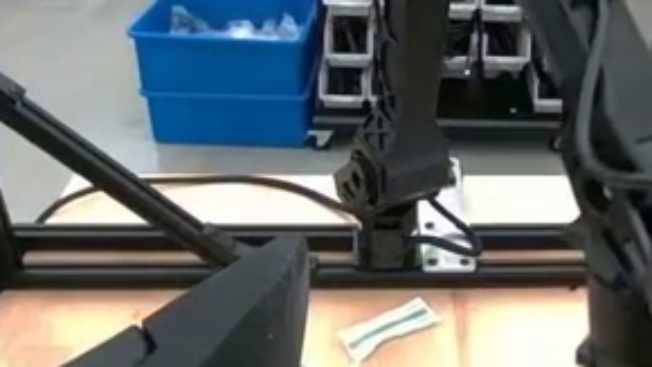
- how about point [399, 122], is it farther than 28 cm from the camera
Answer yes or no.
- Yes.
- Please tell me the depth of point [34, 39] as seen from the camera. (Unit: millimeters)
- Point [34, 39] sits about 3209 mm away.
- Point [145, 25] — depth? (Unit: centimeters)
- It's 244.8 cm away.
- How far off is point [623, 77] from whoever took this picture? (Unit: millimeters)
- 341 mm or so.
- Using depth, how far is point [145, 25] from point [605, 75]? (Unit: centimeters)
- Roughly 228.0 cm.
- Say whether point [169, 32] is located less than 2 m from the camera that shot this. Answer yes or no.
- No.
